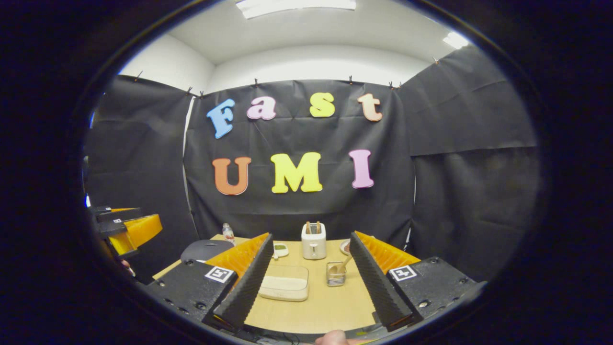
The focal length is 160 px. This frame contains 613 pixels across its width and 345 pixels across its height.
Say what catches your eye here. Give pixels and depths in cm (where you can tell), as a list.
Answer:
- white toaster (313,241): 69.6 cm
- table (325,306)
- small chopstick holder (335,273): 49.0 cm

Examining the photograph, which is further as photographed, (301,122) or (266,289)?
(301,122)

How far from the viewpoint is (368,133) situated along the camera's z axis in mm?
1122

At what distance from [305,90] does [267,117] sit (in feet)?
1.40

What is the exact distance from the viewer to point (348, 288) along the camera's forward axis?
44.5 cm

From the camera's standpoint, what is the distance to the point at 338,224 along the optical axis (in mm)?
1050

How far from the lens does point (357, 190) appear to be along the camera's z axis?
3.512 ft

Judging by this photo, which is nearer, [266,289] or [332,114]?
[266,289]

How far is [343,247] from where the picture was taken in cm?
78.9

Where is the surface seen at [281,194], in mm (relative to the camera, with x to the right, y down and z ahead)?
(-191, 147, 1066)

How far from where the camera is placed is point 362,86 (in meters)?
1.18

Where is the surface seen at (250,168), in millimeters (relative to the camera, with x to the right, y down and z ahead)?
(-419, -57, 1064)

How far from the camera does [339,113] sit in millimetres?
1133

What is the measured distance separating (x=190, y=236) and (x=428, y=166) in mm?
1935

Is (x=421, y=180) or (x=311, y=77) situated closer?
(x=421, y=180)

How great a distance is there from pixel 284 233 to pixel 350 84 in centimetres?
156.2

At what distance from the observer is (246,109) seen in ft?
3.53

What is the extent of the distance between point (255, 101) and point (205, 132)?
20.08 inches
